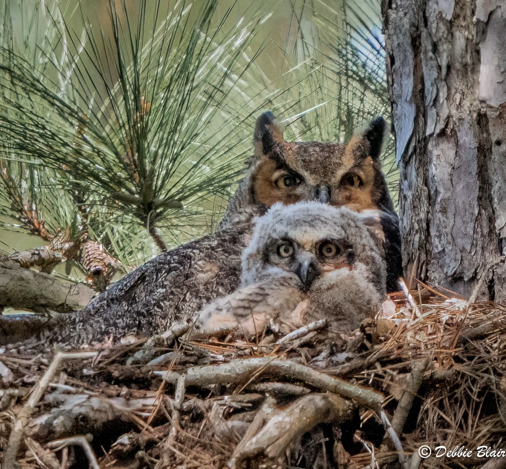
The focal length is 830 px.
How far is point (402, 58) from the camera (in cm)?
98.6
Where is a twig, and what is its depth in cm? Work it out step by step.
Location: (276, 371)
Endpoints: (156, 373), (383, 397)
Apparent size = √((383 - 156)² + (397 - 373)²) = 228 px
Actual size ≈ 22.0 cm
Distance from the camera = focal length × actual size / apparent size = 830 × 22.0 / 228 = 80.1 cm
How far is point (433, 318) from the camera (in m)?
0.885
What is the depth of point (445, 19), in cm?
95.2
